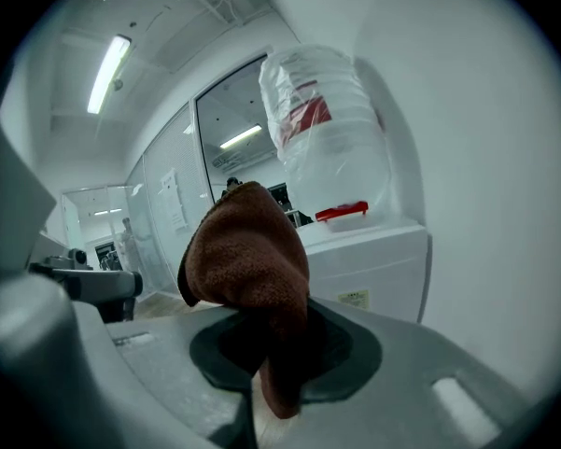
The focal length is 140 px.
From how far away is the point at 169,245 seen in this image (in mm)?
1643

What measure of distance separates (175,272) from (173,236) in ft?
1.925

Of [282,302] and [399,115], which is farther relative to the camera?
[399,115]

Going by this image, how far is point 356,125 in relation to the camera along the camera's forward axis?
20.2cm

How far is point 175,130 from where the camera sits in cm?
127.1

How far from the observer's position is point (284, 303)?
2.85 inches

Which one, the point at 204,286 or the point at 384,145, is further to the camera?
the point at 384,145

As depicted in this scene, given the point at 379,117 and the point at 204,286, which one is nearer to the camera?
the point at 204,286

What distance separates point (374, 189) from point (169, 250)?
2.287 meters

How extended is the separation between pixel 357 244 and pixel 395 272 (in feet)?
0.306

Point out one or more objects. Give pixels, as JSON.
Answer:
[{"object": "brown cloth", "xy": [247, 258]}]

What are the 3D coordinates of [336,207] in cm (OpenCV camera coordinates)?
(10.6, -3.2, 25.5)

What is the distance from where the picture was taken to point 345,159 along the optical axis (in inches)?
8.73

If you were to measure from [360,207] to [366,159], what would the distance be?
8.9 centimetres

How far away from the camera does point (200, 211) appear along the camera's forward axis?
1.311m

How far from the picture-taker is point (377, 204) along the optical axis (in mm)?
230

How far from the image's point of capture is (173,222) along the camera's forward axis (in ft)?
4.946

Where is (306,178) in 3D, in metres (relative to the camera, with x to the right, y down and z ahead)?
(0.052, -0.092, 0.271)
